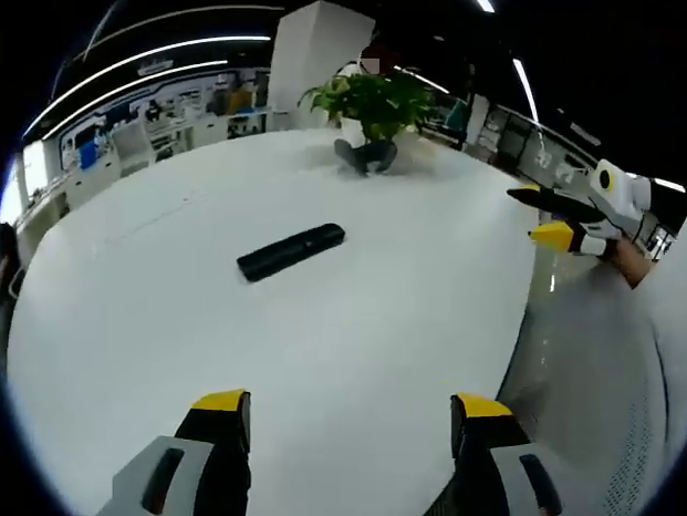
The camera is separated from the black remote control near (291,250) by 28.4 cm.
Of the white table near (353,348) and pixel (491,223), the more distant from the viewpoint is pixel (491,223).
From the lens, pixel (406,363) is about 19.5 cm away.
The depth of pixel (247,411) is 8.4 cm.
